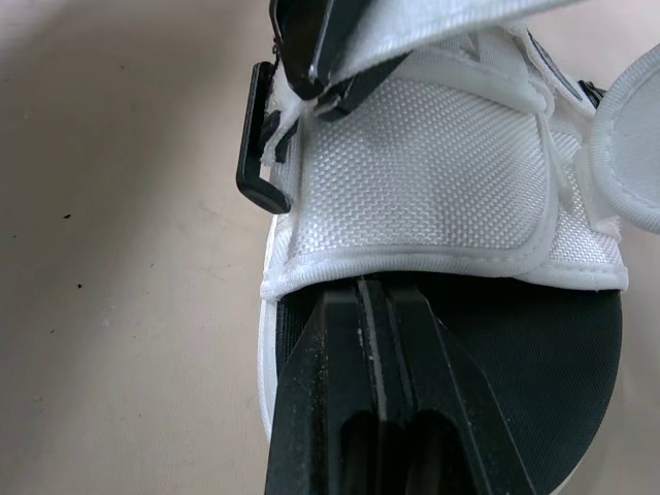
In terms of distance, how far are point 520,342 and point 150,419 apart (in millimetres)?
106

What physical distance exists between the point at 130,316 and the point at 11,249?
0.048 m

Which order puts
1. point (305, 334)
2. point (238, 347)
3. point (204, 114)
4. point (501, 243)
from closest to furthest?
point (305, 334)
point (501, 243)
point (238, 347)
point (204, 114)

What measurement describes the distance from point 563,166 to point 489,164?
0.126 ft

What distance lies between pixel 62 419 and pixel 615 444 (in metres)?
0.166

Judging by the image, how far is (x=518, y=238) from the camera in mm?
99

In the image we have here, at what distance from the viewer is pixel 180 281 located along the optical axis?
5.38 inches

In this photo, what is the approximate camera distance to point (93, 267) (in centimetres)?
13.4

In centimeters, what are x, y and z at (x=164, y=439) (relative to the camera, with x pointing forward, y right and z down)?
(11.1, -4.7, 5.3)

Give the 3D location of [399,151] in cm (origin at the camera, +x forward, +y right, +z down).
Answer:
(9.3, 1.6, -2.3)

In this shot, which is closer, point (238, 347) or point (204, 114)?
point (238, 347)

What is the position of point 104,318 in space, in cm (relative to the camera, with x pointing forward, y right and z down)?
(12.6, -7.2, 2.2)

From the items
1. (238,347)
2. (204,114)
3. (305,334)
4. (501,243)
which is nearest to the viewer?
(305,334)

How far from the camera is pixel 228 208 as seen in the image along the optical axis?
15.6 centimetres

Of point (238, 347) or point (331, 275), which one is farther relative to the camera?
point (238, 347)

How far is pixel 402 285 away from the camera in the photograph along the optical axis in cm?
8.4

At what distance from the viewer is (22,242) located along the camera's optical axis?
0.442ft

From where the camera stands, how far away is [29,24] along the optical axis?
0.193m

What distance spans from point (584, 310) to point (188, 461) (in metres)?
0.124

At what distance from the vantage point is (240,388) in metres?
0.121

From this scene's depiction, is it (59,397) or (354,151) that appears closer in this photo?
(354,151)

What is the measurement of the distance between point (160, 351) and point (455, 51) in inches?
4.72

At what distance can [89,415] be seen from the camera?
112 mm
